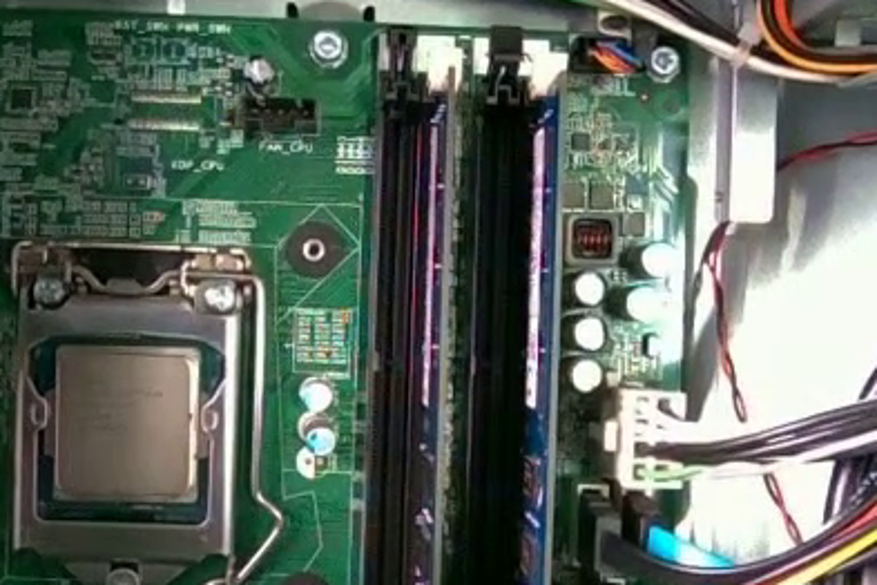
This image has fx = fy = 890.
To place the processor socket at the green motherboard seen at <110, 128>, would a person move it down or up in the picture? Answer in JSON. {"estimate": "up"}
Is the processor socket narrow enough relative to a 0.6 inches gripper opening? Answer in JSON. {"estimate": false}
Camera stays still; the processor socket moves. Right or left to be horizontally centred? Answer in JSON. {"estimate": "right"}
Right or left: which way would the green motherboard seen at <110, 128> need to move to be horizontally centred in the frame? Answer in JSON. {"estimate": "right"}
